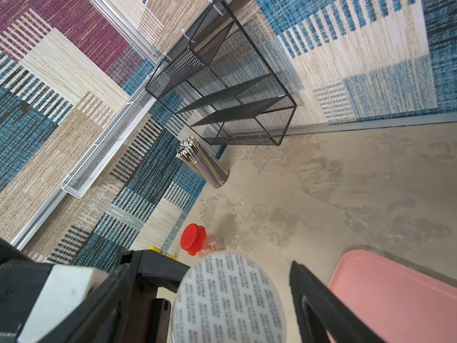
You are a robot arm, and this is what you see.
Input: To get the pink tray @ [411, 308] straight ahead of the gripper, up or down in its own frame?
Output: down
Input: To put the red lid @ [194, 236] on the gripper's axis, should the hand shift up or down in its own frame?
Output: down
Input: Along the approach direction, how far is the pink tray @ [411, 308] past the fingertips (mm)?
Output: 89 millimeters
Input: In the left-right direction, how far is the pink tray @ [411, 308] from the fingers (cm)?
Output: right by 26.0 centimeters
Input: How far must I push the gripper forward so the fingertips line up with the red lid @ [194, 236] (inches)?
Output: 11.9 inches
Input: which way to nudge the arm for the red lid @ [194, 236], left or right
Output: left
